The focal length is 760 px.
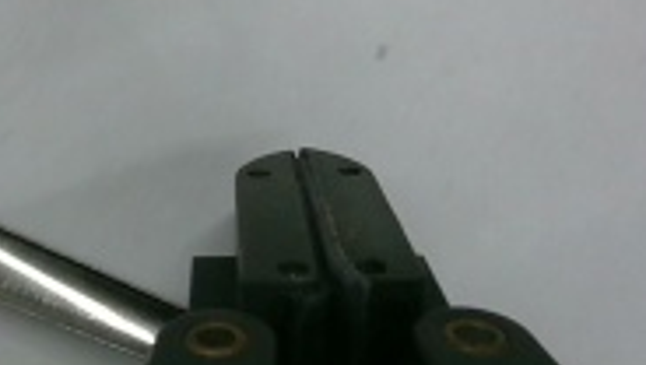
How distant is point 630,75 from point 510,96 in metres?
0.02

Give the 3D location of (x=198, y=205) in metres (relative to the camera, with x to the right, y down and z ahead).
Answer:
(-0.018, 0.003, 0.108)

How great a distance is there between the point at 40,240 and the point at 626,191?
3.51 inches

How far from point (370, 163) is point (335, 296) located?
5.0cm

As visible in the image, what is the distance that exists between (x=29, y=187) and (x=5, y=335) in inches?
0.80

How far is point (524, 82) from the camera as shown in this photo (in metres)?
0.12

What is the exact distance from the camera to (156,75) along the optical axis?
11.0 cm

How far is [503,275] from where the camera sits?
11.7 centimetres

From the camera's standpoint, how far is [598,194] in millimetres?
123

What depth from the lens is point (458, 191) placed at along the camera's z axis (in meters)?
0.12

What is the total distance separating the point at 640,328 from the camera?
12.1 cm

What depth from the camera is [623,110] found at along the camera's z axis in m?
0.13

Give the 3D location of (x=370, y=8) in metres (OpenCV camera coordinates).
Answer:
(0.007, -0.027, 0.120)

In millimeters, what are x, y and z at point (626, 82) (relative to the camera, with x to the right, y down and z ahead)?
(48, -16, 128)

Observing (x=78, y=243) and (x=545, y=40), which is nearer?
(x=78, y=243)

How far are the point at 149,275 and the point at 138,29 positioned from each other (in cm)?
3.6

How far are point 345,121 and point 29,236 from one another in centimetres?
4.9

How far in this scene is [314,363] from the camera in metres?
0.07

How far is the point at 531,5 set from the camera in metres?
0.13
